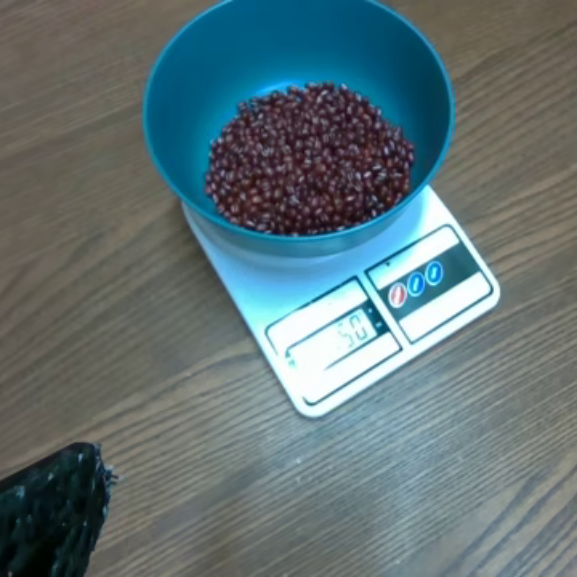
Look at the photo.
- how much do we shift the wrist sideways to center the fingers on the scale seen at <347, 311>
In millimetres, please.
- Around 9 millimetres to the left.
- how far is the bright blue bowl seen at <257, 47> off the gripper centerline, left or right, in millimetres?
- Estimate: 67 millimetres to the left.
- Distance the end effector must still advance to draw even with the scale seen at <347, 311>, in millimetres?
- Approx. 217 millimetres.
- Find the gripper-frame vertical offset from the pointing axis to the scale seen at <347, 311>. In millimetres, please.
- Move the gripper 84 millimetres down.
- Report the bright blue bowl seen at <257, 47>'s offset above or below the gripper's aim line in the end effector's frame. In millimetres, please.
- 66 millimetres up in the wrist view.
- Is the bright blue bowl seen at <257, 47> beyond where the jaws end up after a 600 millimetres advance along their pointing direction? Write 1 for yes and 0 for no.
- 0
